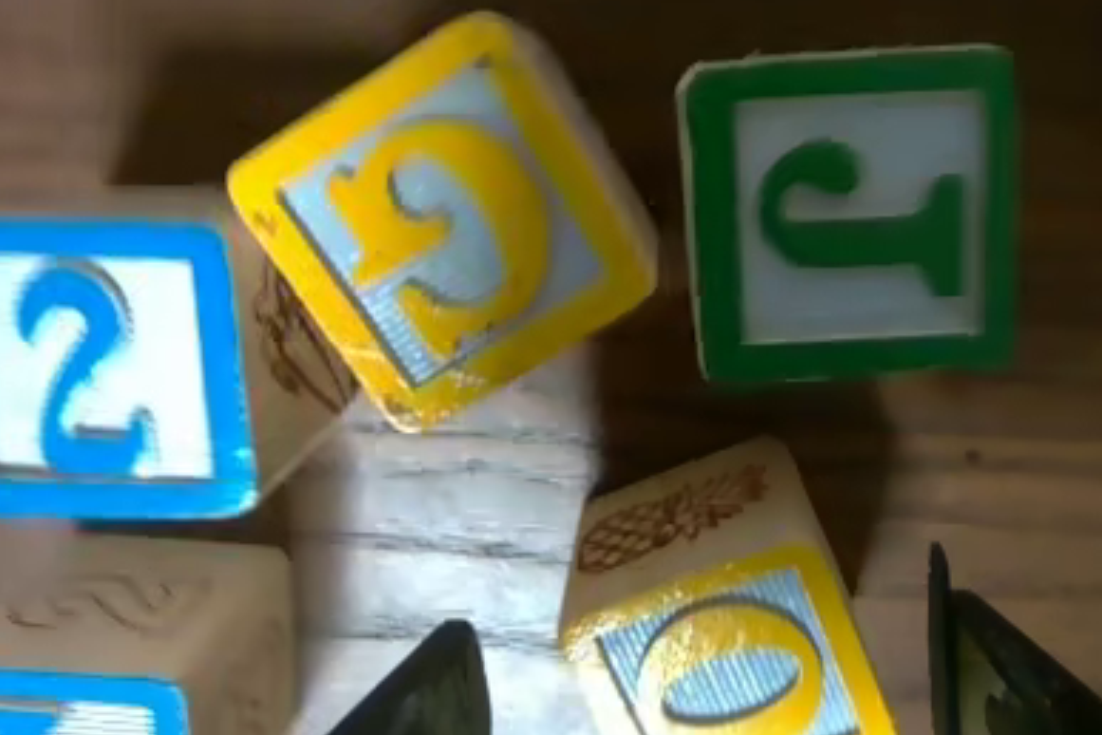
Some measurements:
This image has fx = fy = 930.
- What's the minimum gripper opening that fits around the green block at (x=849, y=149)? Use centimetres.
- 3.0 cm.
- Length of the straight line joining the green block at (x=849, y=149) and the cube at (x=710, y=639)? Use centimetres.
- 5.1 cm.
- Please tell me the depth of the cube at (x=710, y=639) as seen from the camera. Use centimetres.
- 9.6 cm.
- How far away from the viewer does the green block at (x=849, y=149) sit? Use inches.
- 3.3 in.
